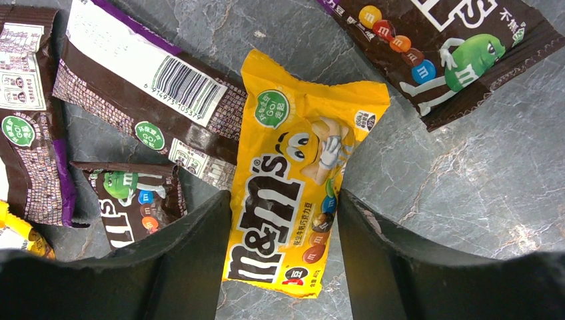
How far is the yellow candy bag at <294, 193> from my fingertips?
Roughly 2.4 centimeters.
